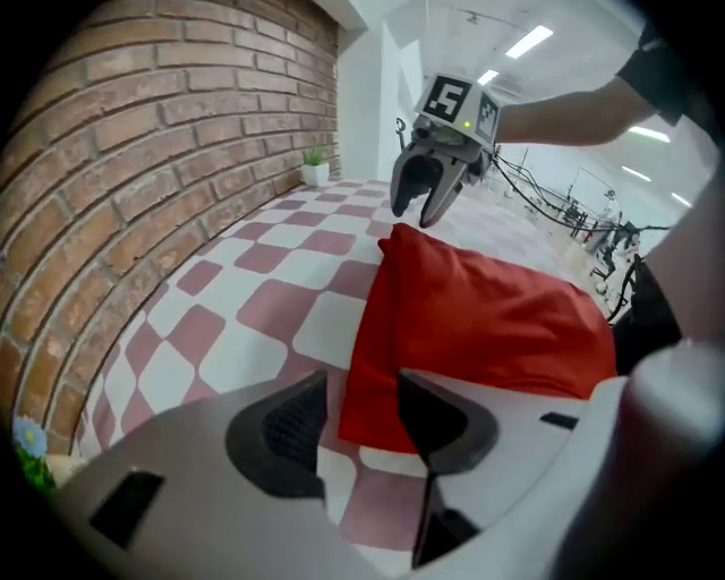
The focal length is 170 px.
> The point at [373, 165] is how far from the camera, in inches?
Maybe 27.9 inches.
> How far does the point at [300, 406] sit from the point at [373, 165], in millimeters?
Around 909 millimeters, point to point.
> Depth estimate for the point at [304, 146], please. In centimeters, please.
The point at [304, 146] sits about 46.7 centimeters away.
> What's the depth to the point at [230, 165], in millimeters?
It's about 269 millimeters away.
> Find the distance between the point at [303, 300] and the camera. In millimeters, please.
Around 193 millimeters.
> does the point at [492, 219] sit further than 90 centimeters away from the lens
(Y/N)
N
